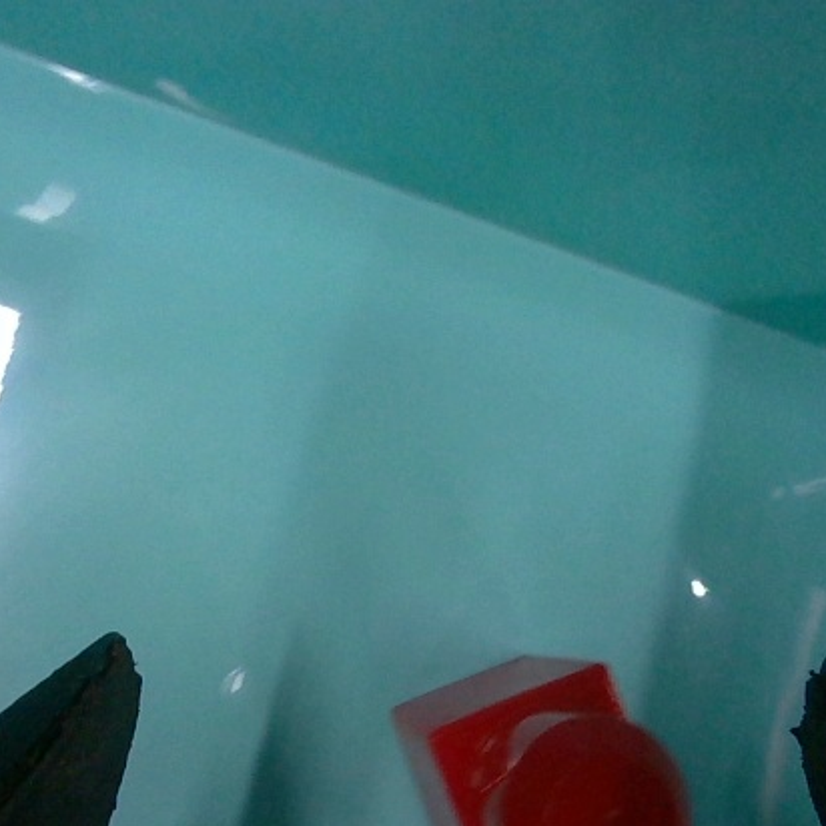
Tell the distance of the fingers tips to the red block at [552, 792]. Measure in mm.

I estimate 17 mm.

